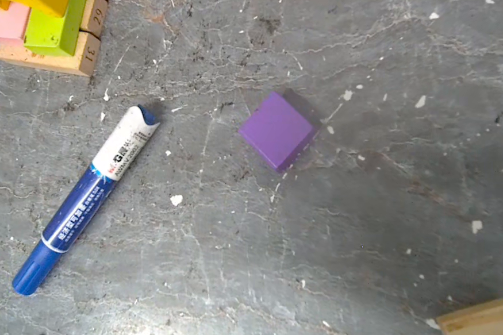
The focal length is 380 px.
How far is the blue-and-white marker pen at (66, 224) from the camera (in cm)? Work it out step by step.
True size ~ 12.9 cm
Edge pixels: (18, 292), (147, 111)
Apparent size = sqrt((147 - 18)**2 + (292 - 111)**2) = 222 px
Depth = focal length * true size / apparent size = 380 * 12.9 / 222 = 22.1 cm
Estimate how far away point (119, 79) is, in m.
0.258
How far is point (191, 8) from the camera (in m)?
0.252
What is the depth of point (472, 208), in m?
0.184
